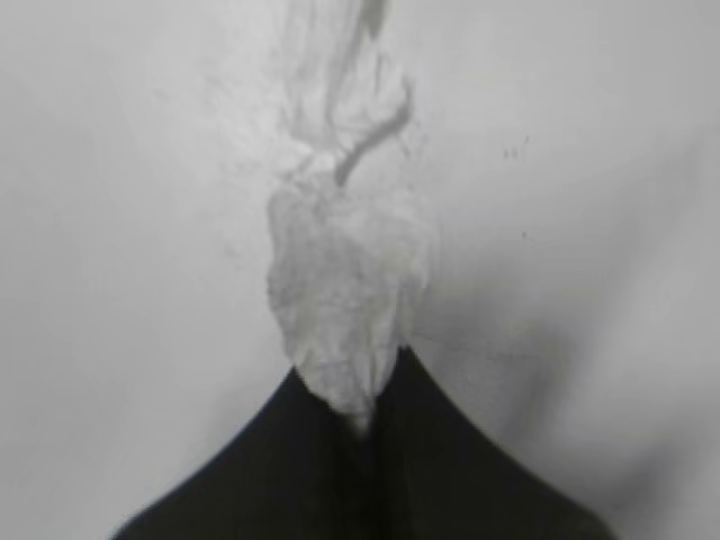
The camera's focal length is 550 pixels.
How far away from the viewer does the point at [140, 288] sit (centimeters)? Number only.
17.7

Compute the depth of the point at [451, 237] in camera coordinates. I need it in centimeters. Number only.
17.3

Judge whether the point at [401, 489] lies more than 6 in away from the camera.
No

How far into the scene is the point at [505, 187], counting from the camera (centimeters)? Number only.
17.0

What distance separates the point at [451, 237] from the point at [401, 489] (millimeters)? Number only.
115

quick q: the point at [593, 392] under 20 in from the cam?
Yes

